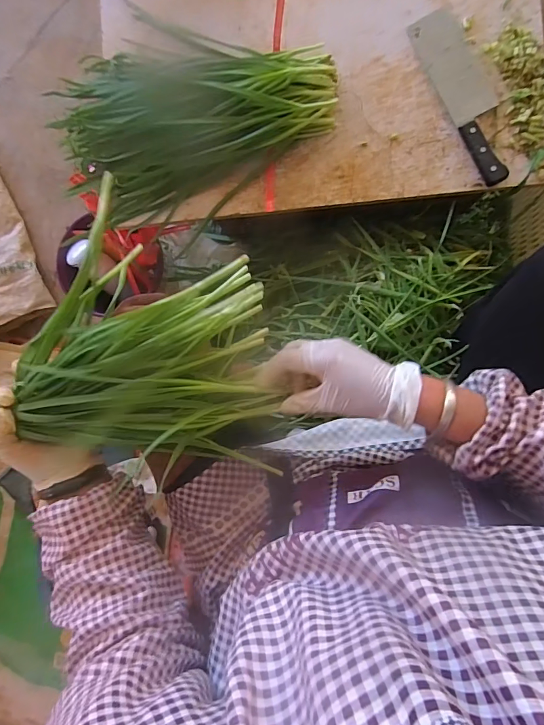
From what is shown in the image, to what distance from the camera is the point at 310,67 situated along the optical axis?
555mm

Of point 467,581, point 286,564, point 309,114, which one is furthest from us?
point 309,114

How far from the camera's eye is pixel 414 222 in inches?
26.40

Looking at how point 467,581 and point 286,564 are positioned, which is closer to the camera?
point 467,581

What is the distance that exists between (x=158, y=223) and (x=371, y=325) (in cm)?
38.3

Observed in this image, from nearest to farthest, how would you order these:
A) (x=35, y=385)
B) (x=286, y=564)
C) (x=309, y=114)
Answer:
(x=286, y=564) < (x=35, y=385) < (x=309, y=114)

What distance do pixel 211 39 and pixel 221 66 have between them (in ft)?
0.31

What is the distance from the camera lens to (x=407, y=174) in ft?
1.96

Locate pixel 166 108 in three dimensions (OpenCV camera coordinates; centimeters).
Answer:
(-15.9, -38.6, 61.0)

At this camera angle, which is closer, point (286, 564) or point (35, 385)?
point (286, 564)

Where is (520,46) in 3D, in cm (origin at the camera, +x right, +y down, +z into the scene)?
(35.1, -44.6, 56.7)

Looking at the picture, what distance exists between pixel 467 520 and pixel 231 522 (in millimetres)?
254

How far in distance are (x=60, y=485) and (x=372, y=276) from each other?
1.670 ft

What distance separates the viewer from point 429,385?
1.189 ft

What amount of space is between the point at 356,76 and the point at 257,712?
742 mm

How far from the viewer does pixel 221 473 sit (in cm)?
47.0

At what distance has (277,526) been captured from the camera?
1.385 ft

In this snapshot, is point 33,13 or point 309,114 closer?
point 309,114

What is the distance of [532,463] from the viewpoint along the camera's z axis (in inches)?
13.25

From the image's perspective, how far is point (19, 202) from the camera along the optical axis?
3.381 feet

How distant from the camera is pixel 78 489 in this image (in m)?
0.45

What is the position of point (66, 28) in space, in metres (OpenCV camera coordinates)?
(-0.561, -0.911, 1.096)

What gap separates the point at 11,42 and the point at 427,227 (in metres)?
1.23
